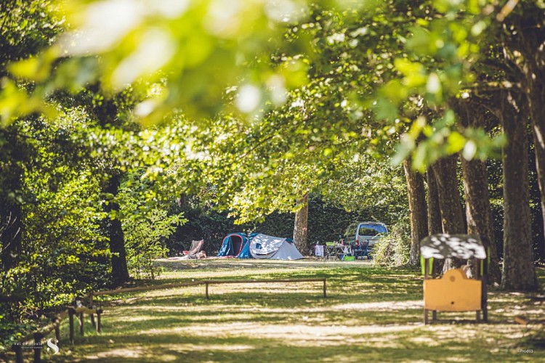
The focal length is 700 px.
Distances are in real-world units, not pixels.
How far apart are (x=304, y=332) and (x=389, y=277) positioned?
11835 millimetres

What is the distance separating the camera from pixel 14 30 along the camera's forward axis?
30.6ft

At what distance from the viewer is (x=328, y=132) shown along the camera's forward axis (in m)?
12.9

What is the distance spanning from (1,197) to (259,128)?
5961 millimetres

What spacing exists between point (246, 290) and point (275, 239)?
22132 mm

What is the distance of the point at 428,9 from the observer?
34.9 ft

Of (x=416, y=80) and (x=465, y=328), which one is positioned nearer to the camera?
(x=416, y=80)

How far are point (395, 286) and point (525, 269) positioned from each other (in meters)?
3.93

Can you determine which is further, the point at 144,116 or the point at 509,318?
the point at 509,318

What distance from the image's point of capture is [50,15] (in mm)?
11125

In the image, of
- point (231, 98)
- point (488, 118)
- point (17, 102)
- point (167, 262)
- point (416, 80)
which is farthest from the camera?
point (167, 262)

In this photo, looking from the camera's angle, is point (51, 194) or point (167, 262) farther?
point (167, 262)

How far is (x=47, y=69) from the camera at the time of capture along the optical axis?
226 centimetres

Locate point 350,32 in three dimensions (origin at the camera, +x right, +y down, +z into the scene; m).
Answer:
(1.15, -2.19, 10.29)

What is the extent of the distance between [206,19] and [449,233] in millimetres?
16735

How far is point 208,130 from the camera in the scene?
14.3 meters

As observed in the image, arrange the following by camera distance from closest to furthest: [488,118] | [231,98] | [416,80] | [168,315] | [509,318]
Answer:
[416,80] → [231,98] → [509,318] → [168,315] → [488,118]

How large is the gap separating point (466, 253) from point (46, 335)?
20.3ft

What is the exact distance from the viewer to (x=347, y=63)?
1099cm

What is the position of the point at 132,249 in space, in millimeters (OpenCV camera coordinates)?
(-4318, 2097, 21656)

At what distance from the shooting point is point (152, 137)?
41.7 feet

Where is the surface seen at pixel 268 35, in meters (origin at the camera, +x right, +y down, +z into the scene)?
(-0.01, -0.44, 2.11)

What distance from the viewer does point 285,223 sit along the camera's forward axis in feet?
146
